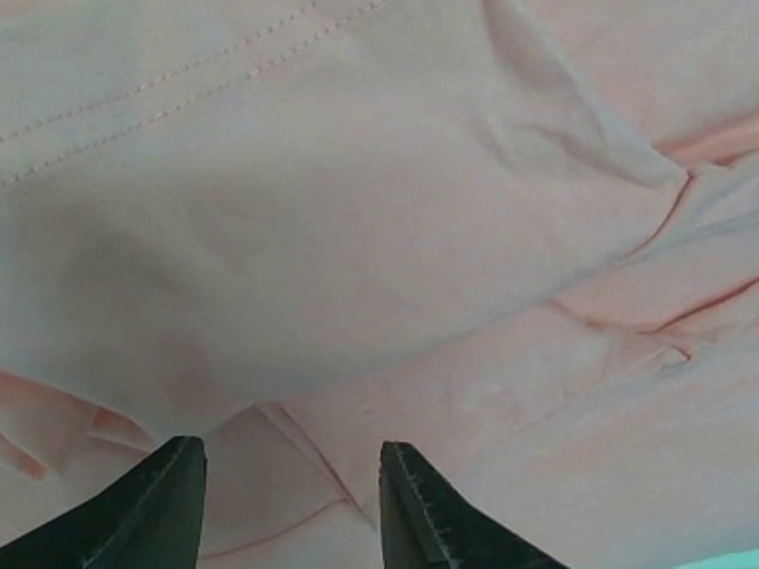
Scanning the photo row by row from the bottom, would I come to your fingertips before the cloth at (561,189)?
Yes.
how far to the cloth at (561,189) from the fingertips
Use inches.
3.5 inches from the fingertips.
